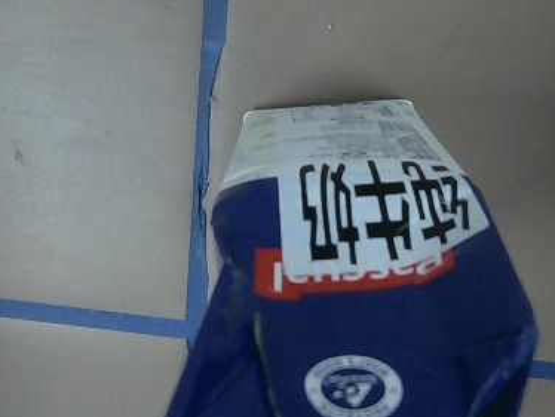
Q1. Give me the depth of the surface at (396, 201).
Options: 10.2 centimeters | 17.5 centimeters | 3.5 centimeters | 6.0 centimeters
A1. 17.5 centimeters

Q2. What's the z-distance of the surface at (359, 304) from the camera?
Options: 14.7 centimeters | 27.8 centimeters
A2. 14.7 centimeters

Q3. How much more depth does the surface at (313, 94) have than the surface at (395, 152)?
Options: 37.8 centimeters | 4.6 centimeters | 18.7 centimeters | 9.3 centimeters
A3. 9.3 centimeters

Q4. If I drew a straight line from the surface at (135, 324) to the surface at (350, 316), how long would it be?
Options: 11.9 centimeters | 38.0 centimeters | 21.3 centimeters
A4. 21.3 centimeters

Q5. dist the surface at (313, 94) to the surface at (396, 201)?
Options: 12.6 centimeters | 20.7 centimeters | 7.7 centimeters | 4.7 centimeters
A5. 12.6 centimeters

Q6. Camera-wise, the surface at (426, 177) or the surface at (350, 316), which is closer?
Options: the surface at (350, 316) | the surface at (426, 177)
A6. the surface at (350, 316)

Q7. I'd like the distance from the camera to the surface at (135, 324).
Options: 8.3 centimeters | 21.1 centimeters | 33.7 centimeters | 13.2 centimeters
A7. 33.7 centimeters

